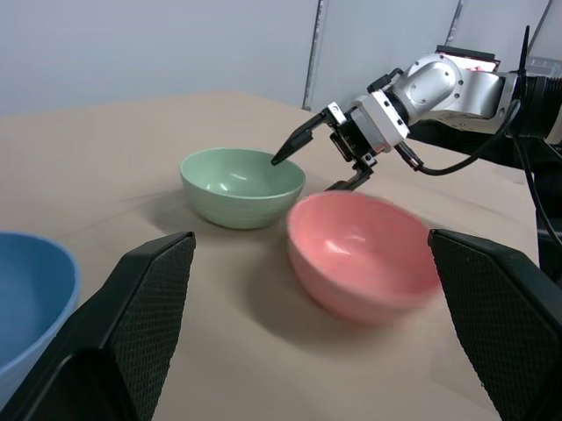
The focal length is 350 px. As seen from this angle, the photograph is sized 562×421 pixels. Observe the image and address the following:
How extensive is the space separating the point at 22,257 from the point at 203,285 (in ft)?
0.426

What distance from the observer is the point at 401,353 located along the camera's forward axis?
0.813ft

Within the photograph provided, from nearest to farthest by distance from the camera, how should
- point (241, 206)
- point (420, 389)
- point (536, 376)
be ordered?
1. point (536, 376)
2. point (420, 389)
3. point (241, 206)

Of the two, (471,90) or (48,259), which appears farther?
(471,90)

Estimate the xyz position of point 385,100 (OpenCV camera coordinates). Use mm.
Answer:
(100, -107, 329)

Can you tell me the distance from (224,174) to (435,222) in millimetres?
268

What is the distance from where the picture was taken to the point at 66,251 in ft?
0.737

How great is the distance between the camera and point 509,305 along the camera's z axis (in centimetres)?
6.7

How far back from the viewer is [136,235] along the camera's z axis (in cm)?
33.9

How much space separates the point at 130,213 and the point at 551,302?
1.230 ft

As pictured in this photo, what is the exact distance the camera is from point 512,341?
0.216ft

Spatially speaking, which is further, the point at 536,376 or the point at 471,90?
the point at 471,90

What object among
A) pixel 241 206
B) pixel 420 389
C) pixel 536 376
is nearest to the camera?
pixel 536 376

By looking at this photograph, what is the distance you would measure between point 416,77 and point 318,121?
0.106 metres

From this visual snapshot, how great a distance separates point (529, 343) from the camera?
0.062 metres

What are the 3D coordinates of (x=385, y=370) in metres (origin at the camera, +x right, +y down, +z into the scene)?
(0.071, 0.109, 0.235)

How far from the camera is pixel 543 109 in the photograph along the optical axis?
329 millimetres

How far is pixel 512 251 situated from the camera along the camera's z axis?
0.074 m

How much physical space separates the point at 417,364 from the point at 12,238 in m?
0.298

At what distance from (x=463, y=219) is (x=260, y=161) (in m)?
0.274

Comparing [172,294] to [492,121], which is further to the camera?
[492,121]

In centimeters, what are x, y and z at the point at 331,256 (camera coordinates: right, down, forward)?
(4.7, 4.2, 32.6)

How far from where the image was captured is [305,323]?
26.3 cm
